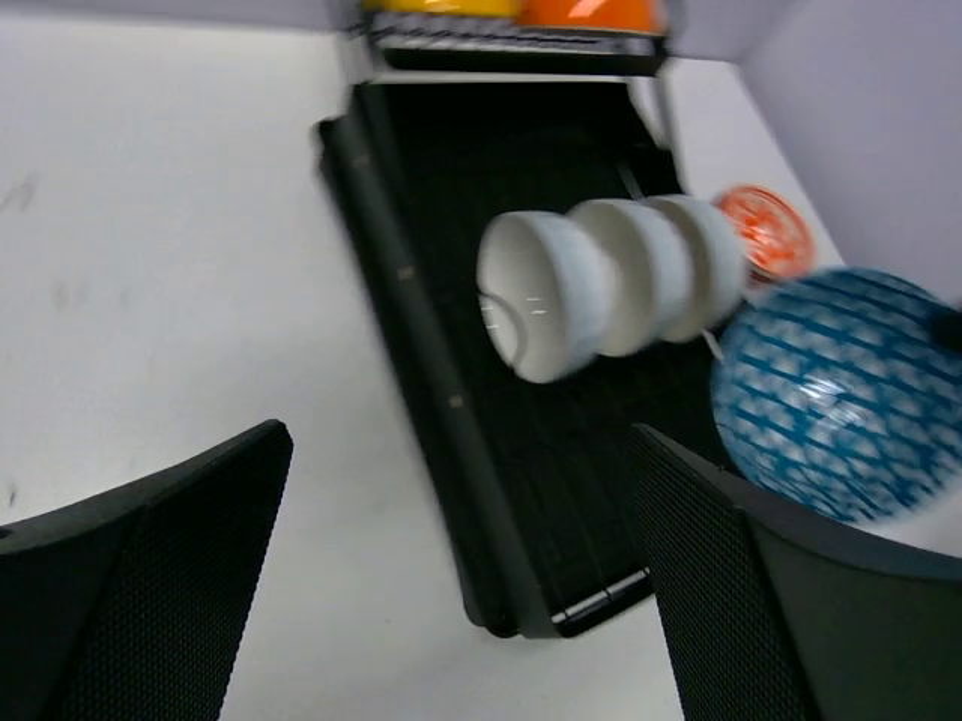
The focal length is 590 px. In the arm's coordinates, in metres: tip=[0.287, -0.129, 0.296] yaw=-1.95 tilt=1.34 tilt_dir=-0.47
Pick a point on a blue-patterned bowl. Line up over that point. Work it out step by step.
Blue-patterned bowl: at (836, 397)
Where the gripper would land: (313, 561)
Gap right in the picture ≈ 0.187 m
Gap up in the picture ≈ 0.052 m
Picture right, in the arm's axes = (cos(yaw), sin(yaw)) = (cos(-1.95), sin(-1.95)) = (-0.370, -0.929)
Picture up, in the arm's axes = (-sin(yaw), cos(yaw)) = (0.929, -0.370)
Move = gap right * picture right + gap up * picture up = 0.187 * (-0.370, -0.929) + 0.052 * (0.929, -0.370) = (-0.021, -0.193) m
Target = tip + move = (0.287, -0.129) + (-0.021, -0.193) = (0.266, -0.322) m
Length of the move = sqrt((-0.021)^2 + (-0.193)^2) = 0.194 m
Lined up already (within 0.02 m)? 0.194 >= 0.02, so no
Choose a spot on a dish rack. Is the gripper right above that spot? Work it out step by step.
Dish rack: at (426, 161)
Where the gripper would land: (313, 561)
Gap right in the picture ≈ 0.046 m
Gap up in the picture ≈ 0.327 m
Picture right, in the arm's axes = (cos(yaw), sin(yaw)) = (cos(-1.95), sin(-1.95)) = (-0.370, -0.929)
Picture up, in the arm's axes = (-sin(yaw), cos(yaw)) = (0.929, -0.370)
Move = gap right * picture right + gap up * picture up = 0.046 * (-0.370, -0.929) + 0.327 * (0.929, -0.370) = (0.287, -0.164) m
Target = tip + move = (0.287, -0.129) + (0.287, -0.164) = (0.574, -0.293) m
Length of the move = sqrt(0.287^2 + (-0.164)^2) = 0.331 m
Lined up (within 0.02 m)? 0.331 >= 0.02, so no
